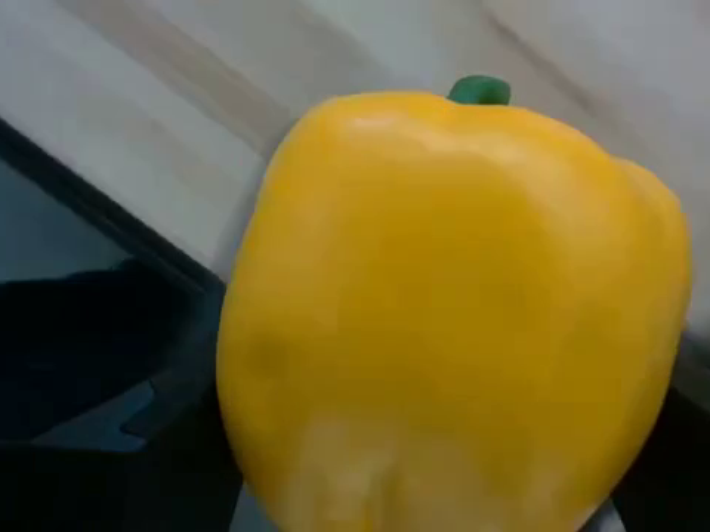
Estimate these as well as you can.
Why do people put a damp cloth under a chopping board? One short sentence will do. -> It stops the board from sliding around while you cut.
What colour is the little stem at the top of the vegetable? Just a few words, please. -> Dark green
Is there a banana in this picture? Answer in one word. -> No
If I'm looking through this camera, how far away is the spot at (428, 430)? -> 0.064 m.
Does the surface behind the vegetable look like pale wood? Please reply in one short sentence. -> Yes, it looks like light-coloured wood with visible grain.
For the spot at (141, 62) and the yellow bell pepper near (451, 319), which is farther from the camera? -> The spot at (141, 62).
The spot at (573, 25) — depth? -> 0.203 m.
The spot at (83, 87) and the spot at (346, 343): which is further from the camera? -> The spot at (83, 87).
